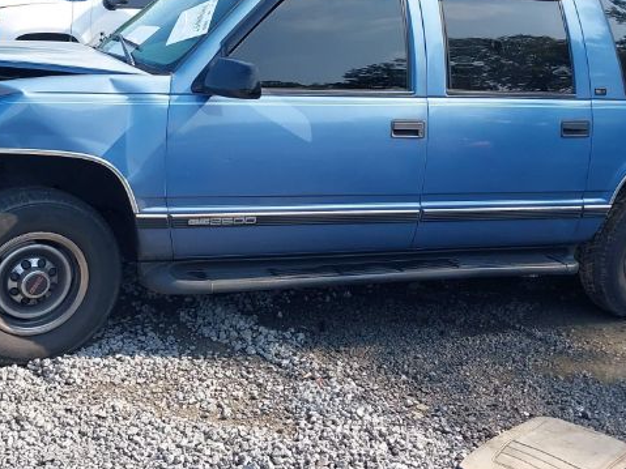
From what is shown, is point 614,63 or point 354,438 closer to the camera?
point 354,438

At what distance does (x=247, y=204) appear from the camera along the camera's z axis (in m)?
4.51

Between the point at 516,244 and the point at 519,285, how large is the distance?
1.01m

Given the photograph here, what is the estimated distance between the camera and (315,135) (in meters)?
4.53

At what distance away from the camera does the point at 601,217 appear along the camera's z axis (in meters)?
5.39

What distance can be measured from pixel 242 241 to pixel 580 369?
77.7 inches

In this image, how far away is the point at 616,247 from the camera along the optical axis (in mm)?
5493

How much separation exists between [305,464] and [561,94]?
269cm

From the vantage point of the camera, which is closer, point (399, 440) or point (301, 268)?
point (399, 440)

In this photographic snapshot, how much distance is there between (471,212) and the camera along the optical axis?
16.5ft

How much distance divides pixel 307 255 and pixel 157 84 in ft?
4.01

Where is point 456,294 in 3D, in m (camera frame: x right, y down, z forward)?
(0.94, 0.39, 5.90)

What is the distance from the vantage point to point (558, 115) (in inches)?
201

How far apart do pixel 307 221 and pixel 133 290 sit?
130 cm

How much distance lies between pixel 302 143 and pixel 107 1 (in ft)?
22.6

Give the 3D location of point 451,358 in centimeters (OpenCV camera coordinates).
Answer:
(75, 67, 491)

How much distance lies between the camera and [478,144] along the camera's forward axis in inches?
193

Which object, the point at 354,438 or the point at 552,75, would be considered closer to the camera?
the point at 354,438

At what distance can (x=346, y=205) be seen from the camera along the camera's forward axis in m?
4.70

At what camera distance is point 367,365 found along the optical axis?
15.5 ft

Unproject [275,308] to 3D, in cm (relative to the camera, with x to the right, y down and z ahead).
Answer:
(-23, 44, 535)
